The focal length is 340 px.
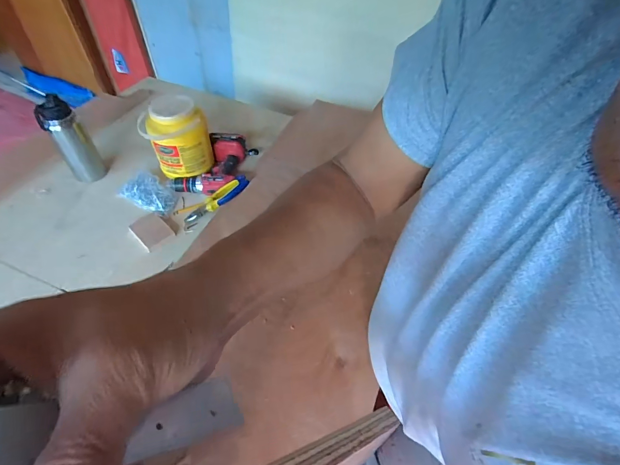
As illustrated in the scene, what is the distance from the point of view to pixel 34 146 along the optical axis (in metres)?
1.051

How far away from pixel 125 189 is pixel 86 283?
0.947ft

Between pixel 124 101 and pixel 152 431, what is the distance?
1.474 metres

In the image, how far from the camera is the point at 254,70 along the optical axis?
65.70 inches

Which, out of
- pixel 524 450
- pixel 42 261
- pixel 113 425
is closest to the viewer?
pixel 113 425

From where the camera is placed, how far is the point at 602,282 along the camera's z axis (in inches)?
6.36

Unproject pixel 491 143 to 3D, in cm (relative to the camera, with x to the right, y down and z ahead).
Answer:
(12.2, -6.0, 22.6)

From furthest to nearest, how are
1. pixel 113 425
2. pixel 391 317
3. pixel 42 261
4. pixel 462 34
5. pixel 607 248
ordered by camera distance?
pixel 42 261
pixel 391 317
pixel 462 34
pixel 607 248
pixel 113 425

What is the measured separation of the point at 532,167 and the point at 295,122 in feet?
3.214

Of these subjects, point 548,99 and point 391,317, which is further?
point 391,317

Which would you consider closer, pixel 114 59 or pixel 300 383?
pixel 300 383

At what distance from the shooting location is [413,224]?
0.323 m

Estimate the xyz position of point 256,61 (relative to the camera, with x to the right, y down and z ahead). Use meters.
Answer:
(-0.259, -0.831, 1.633)

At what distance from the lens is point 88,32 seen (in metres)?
2.212

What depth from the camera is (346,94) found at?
66.51 inches

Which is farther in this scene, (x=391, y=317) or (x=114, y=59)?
(x=114, y=59)

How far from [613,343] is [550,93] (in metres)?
0.139

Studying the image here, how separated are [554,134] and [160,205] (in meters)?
0.930

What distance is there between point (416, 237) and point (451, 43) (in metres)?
0.166

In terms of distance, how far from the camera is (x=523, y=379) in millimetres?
196

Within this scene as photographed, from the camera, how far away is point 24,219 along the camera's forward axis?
2.893 feet

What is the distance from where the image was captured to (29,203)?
3.027 ft

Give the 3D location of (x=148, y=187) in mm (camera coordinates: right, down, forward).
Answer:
(-464, -128, 967)
